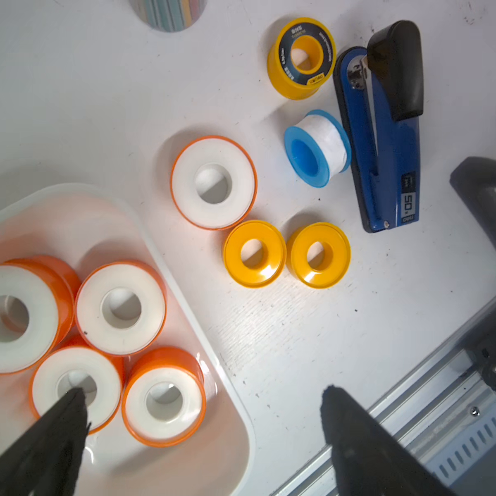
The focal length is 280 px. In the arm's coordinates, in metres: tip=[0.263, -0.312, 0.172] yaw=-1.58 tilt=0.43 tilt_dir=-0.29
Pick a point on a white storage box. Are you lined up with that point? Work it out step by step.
White storage box: at (67, 222)
Where the gripper would land: (196, 317)
Gap right in the picture ≈ -0.102 m
Gap up in the picture ≈ 0.061 m
Picture right, in the arm's axes = (cos(yaw), sin(yaw)) = (cos(-1.58), sin(-1.58)) = (-0.009, -1.000)
Picture up, in the arm's axes = (-sin(yaw), cos(yaw)) = (1.000, -0.009)
Move = gap right × picture right + gap up × picture up = -0.102 × (-0.009, -1.000) + 0.061 × (1.000, -0.009) = (0.062, 0.101) m
New position = tip + move = (0.263, -0.312) + (0.062, 0.101) = (0.325, -0.211) m
Length of the move = √(0.062² + 0.101²) = 0.119 m
Lined up (within 0.02 m)? 0.119 ≥ 0.02, so no
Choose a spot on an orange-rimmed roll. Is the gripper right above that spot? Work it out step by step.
Orange-rimmed roll: at (164, 400)
Where the gripper would land: (196, 317)
Gap right in the picture ≈ -0.026 m
Gap up in the picture ≈ -0.091 m
Picture right, in the arm's axes = (cos(yaw), sin(yaw)) = (cos(-1.58), sin(-1.58)) = (-0.009, -1.000)
Picture up, in the arm's axes = (-sin(yaw), cos(yaw)) = (1.000, -0.009)
Move = gap right × picture right + gap up × picture up = -0.026 × (-0.009, -1.000) + (-0.091) × (1.000, -0.009) = (-0.091, 0.027) m
New position = tip + move = (0.263, -0.312) + (-0.091, 0.027) = (0.172, -0.285) m
Length of the move = √((-0.091)² + 0.027²) = 0.095 m
Lined up (within 0.02 m)? 0.095 ≥ 0.02, so no
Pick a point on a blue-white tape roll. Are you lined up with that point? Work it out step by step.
Blue-white tape roll: at (315, 140)
Where the gripper would land: (196, 317)
Gap right in the picture ≈ 0.090 m
Gap up in the picture ≈ 0.116 m
Picture right, in the arm's axes = (cos(yaw), sin(yaw)) = (cos(-1.58), sin(-1.58)) = (-0.009, -1.000)
Picture up, in the arm's axes = (-sin(yaw), cos(yaw)) = (1.000, -0.009)
Move = gap right × picture right + gap up × picture up = 0.090 × (-0.009, -1.000) + 0.116 × (1.000, -0.009) = (0.115, -0.091) m
New position = tip + move = (0.263, -0.312) + (0.115, -0.091) = (0.378, -0.403) m
Length of the move = √(0.115² + (-0.091)²) = 0.147 m
Lined up (within 0.02 m)? 0.147 ≥ 0.02, so no
